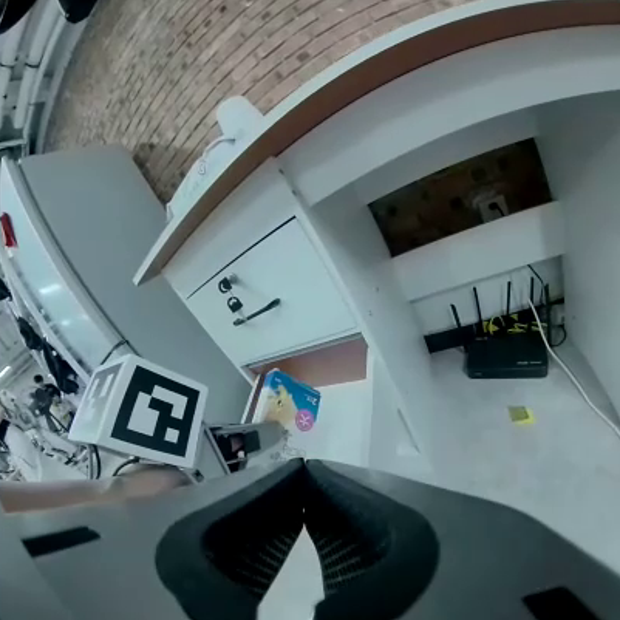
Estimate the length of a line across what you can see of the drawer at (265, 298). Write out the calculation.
True size: about 18.2 cm
Opposite edges: (239, 259), (298, 347)
Size in the image = sqrt((298 - 239)^2 + (347 - 259)^2) = 106 px
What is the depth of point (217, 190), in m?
0.260
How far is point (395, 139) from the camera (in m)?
0.203
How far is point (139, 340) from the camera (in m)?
0.717
